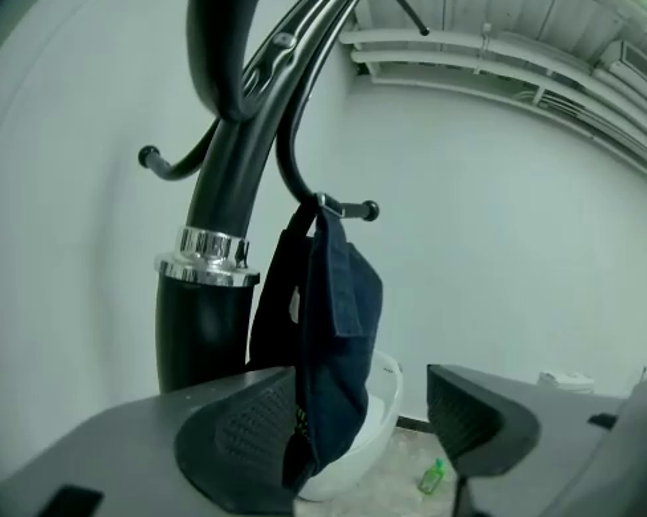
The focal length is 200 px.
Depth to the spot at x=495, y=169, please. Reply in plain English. 1024 mm.
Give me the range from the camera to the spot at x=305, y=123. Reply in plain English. Estimated at 1098 mm.
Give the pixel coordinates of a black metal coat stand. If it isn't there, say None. x=234, y=125
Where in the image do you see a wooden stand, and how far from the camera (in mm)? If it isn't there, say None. None
